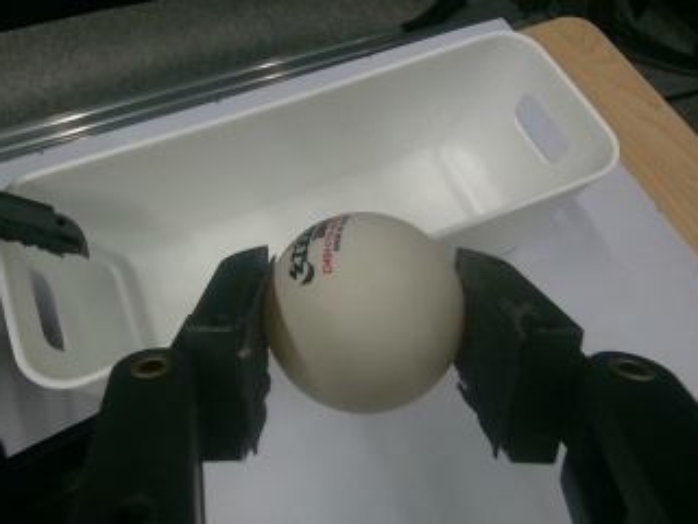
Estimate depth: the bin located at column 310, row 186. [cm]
30.5

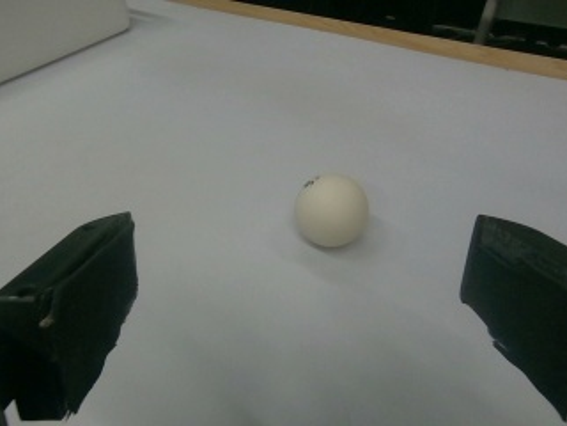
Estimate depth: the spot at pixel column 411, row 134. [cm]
30.5

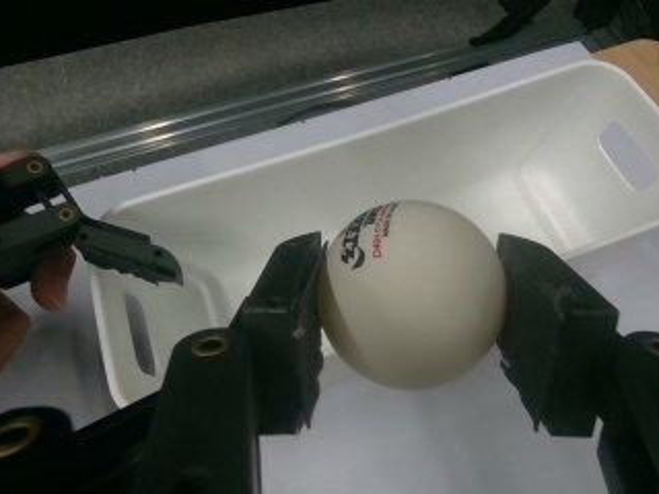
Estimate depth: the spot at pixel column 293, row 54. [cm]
129.3

